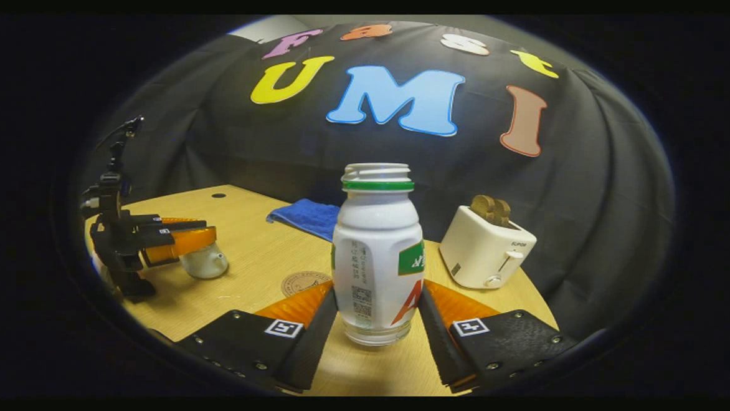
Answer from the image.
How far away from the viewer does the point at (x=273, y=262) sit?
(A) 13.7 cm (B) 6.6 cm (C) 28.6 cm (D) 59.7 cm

C

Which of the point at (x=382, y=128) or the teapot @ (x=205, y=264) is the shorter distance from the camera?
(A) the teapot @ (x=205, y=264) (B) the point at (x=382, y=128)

A

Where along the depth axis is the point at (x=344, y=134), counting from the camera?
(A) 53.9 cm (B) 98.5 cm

A

